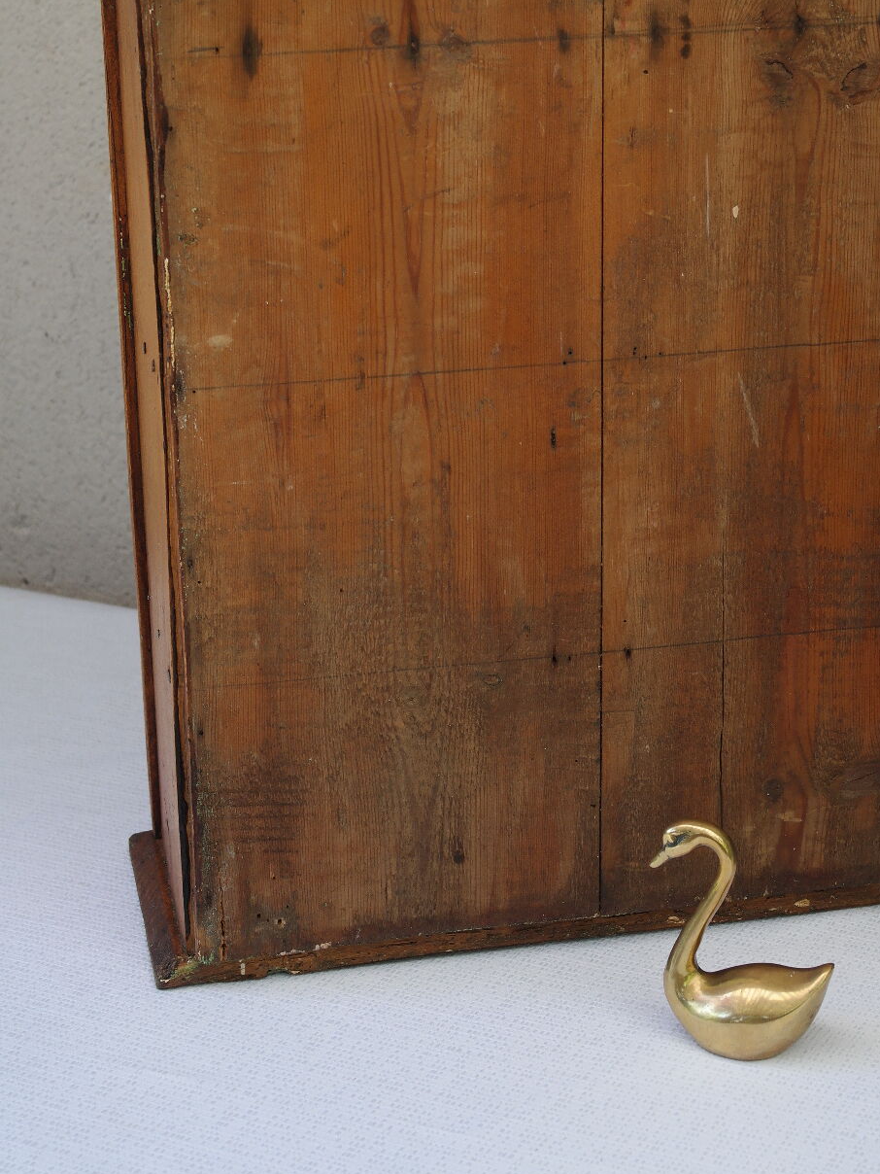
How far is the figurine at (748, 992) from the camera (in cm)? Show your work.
Edges: (650, 862), (798, 1038)
Physical span ≈ 10.8 cm
Span in the image = √((798 - 650)² + (1038 - 862)²) = 230 px
Focal length ≈ 2700 px
Distance from the camera = focal length · physical span / span in the image = 2700 · 10.8 / 230 = 126.8 cm
